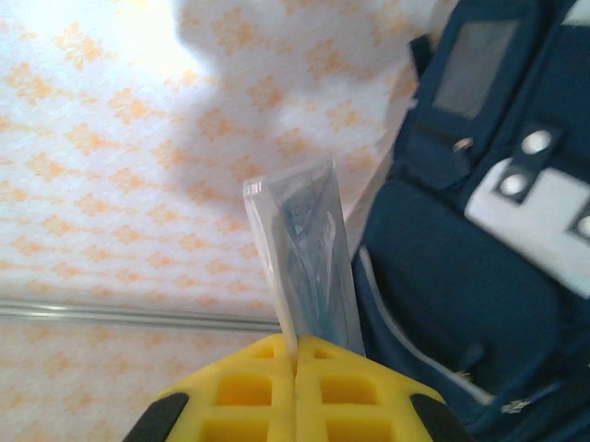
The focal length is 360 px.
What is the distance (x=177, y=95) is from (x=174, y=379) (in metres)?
0.654

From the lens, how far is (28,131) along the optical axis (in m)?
0.527

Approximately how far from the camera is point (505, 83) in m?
0.283

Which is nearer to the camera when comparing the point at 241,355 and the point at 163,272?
the point at 241,355

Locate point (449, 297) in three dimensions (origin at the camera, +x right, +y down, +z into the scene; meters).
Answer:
(0.130, 0.069, 0.311)

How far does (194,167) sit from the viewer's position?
1.982 ft

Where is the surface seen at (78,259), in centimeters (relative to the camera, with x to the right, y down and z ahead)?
(-45.6, 8.6, 74.1)

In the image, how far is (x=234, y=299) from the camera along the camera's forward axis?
915mm

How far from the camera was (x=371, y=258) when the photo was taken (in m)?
0.430

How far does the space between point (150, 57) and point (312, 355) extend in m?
0.500

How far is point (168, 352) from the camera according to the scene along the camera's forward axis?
87.5 centimetres

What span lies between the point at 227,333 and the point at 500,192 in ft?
2.724

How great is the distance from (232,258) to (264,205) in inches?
28.74

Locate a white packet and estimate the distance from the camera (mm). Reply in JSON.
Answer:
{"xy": [309, 267], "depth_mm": 104}

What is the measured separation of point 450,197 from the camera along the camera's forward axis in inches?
12.86

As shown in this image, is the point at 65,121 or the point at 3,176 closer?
the point at 65,121

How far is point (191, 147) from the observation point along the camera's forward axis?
576mm

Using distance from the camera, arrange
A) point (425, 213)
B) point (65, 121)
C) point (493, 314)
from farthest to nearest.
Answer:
point (65, 121) > point (425, 213) > point (493, 314)
